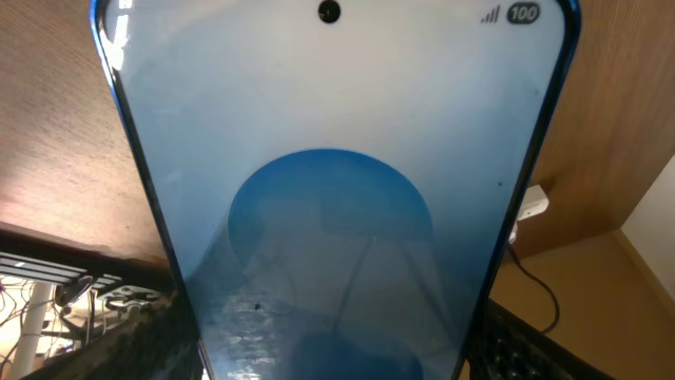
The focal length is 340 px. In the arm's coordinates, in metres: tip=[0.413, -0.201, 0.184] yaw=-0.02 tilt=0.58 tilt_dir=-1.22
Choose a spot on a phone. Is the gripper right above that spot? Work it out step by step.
Phone: pixel (335, 120)
Going straight down, the gripper lands at: (334, 312)
Error right in the picture ≈ 0.005 m
Error up in the picture ≈ 0.052 m
Picture right, in the arm's axes = (cos(yaw), sin(yaw)) = (cos(-0.02), sin(-0.02)) = (1.000, -0.020)
Picture up, in the arm's axes = (-sin(yaw), cos(yaw)) = (0.020, 1.000)
Move = error right × picture right + error up × picture up = 0.005 × (1.000, -0.020) + 0.052 × (0.020, 1.000) = (0.006, 0.052) m
Target = tip + move = (0.413, -0.201) + (0.006, 0.052) = (0.419, -0.149) m
Length of the move = √(0.006² + 0.052²) = 0.052 m
Lined up (within 0.02 m)? 0.052 ≥ 0.02, so no
